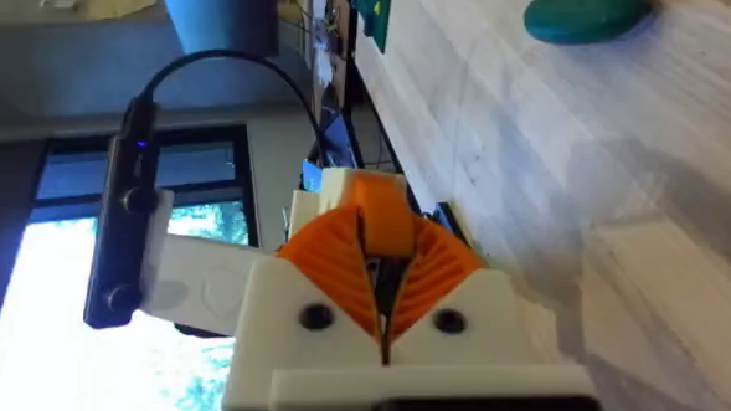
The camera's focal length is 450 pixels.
In this picture, how far from the camera is the spot at [621, 150]? Give it in inches. Roughly is fine. Just the number. 10
Estimate the distance between the camera and the spot at [564, 256]. Give it in inches. Roughly is fine. Just the number. 13
How much extra distance from the camera does the spot at [83, 111] have compared with the spot at [576, 266]? Give it in inches. Roughly is fine. Just the number. 111
ok so the spot at [657, 379] and the spot at [396, 72], which one is further away from the camera in this shot spot at [396, 72]
What's the camera's distance to the spot at [68, 130]? Give it in inches. Roughly is fine. Just the number. 126
